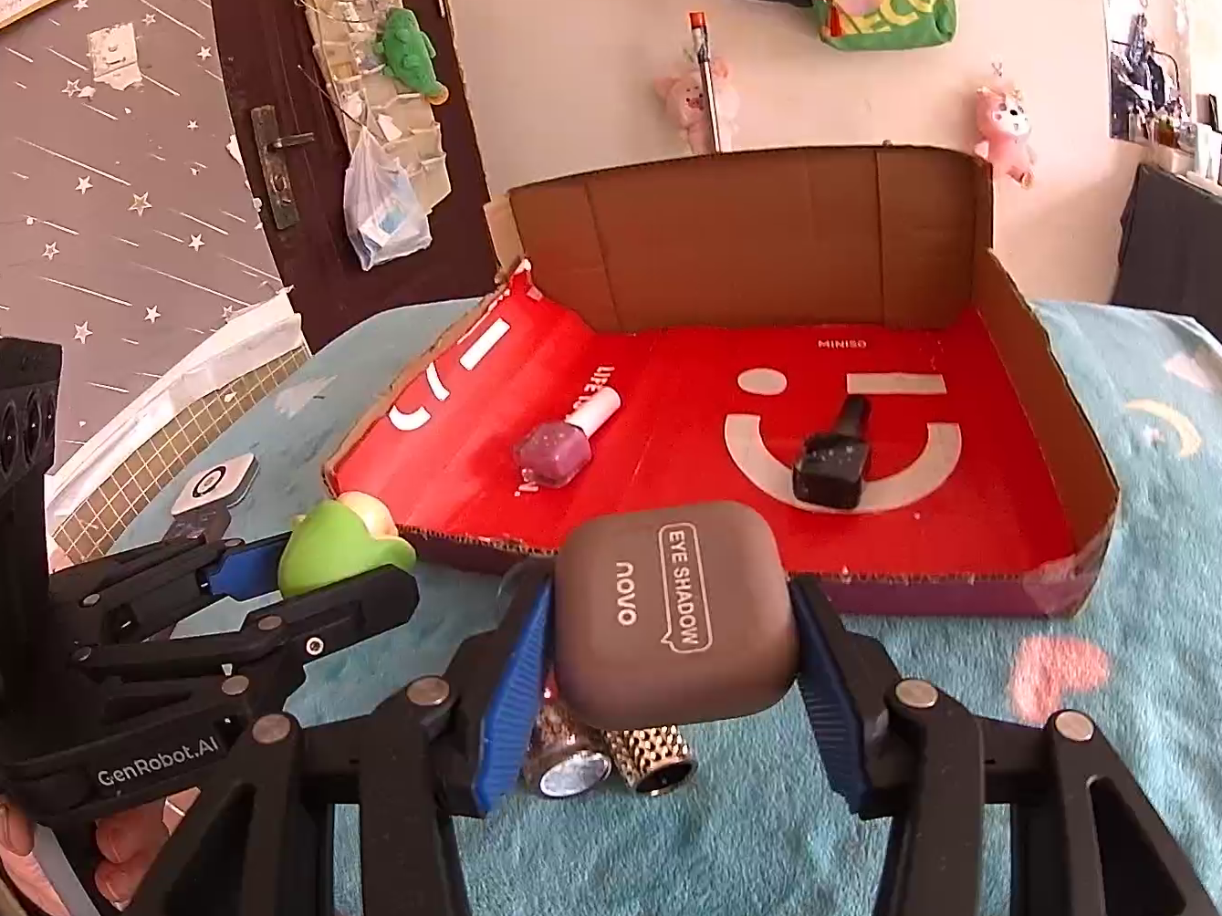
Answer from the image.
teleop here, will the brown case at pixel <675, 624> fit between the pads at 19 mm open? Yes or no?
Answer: no
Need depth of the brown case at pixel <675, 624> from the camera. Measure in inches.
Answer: 3.9 in
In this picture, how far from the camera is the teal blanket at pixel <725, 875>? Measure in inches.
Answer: 5.4 in
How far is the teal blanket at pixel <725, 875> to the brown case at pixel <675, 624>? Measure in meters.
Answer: 0.109 m
